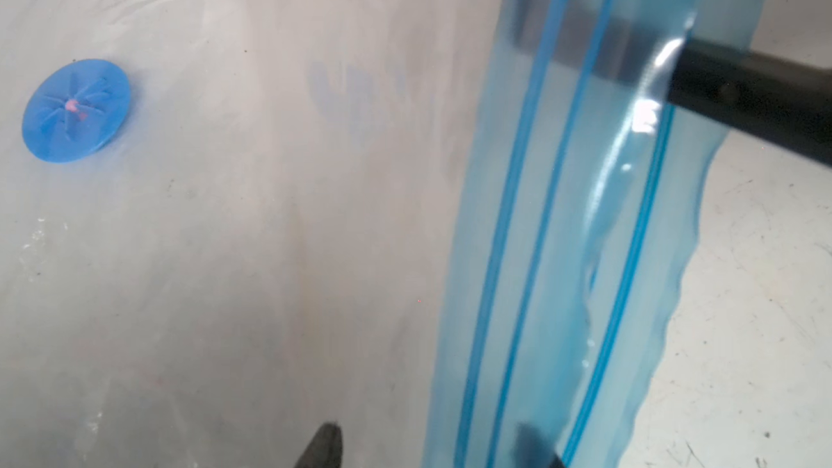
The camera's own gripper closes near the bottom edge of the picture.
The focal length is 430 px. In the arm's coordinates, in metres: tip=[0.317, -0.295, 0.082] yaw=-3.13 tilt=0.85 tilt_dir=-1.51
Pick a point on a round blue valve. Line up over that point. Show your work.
Round blue valve: at (82, 100)
Where the gripper would land: (434, 420)
Gap right in the image ≈ -0.179 m
Gap up in the image ≈ 0.140 m
Image right, in the arm's axes = (cos(yaw), sin(yaw)) = (cos(-3.13), sin(-3.13)) = (-1.000, -0.012)
Image up, in the arm's axes = (-sin(yaw), cos(yaw)) = (0.012, -1.000)
Move = gap right × image right + gap up × image up = -0.179 × (-1.000, -0.012) + 0.140 × (0.012, -1.000) = (0.181, -0.138) m
Target = tip + move = (0.317, -0.295) + (0.181, -0.138) = (0.498, -0.433) m
Distance to move = √(0.181² + (-0.138)²) = 0.228 m
Lined up to begin with (within 0.02 m)? 0.228 ≥ 0.02, so no
